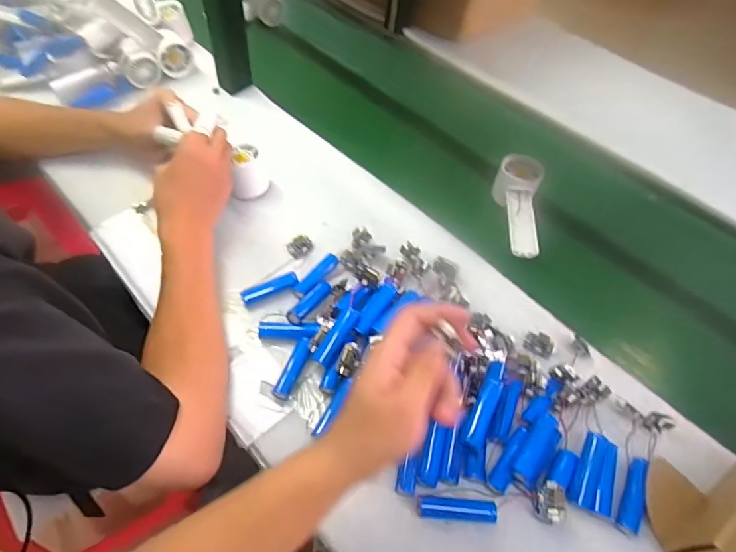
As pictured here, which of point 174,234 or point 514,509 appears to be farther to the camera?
point 174,234

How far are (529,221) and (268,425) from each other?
15.87 inches

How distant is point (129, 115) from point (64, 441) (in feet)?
1.396

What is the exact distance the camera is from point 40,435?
31.1 centimetres

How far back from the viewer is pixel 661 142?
2.806 feet

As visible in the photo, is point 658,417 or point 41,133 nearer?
point 658,417

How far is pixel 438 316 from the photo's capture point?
12.31 inches

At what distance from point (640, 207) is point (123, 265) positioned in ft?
2.844

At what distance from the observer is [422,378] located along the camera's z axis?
0.303 m

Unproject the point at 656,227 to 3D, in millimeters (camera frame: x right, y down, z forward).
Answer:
(520, -88, 838)

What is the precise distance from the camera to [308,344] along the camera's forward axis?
18.63 inches

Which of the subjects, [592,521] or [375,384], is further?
[592,521]

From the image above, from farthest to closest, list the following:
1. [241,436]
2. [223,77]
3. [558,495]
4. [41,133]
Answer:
[223,77]
[41,133]
[241,436]
[558,495]

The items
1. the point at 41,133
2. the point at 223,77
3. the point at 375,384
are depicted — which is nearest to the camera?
the point at 375,384

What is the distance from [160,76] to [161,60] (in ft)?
0.082

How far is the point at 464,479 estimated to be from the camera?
412mm

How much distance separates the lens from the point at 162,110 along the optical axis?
573mm

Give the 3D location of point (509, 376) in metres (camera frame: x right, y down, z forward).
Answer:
(0.142, 0.101, 0.464)

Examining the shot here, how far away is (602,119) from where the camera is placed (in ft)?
2.898

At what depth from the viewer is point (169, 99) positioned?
574 millimetres

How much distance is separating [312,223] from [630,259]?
0.650m

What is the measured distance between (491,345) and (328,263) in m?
0.205

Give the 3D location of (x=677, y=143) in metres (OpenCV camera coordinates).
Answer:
(0.562, -0.241, 0.845)
